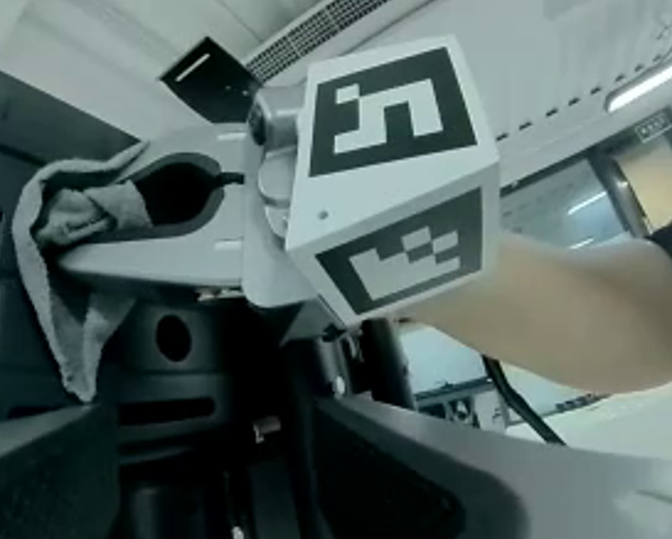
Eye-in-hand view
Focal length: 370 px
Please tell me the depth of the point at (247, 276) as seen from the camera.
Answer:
The point at (247, 276) sits 137 millimeters from the camera.
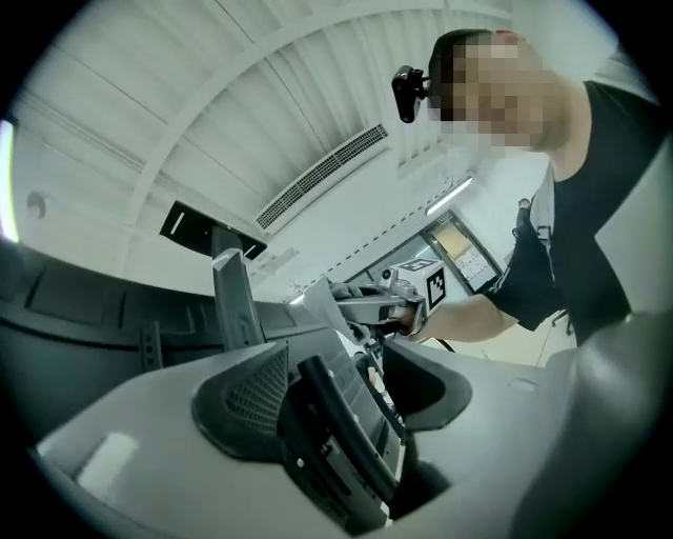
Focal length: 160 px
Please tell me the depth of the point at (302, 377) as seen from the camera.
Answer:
The point at (302, 377) sits 249 millimeters from the camera.
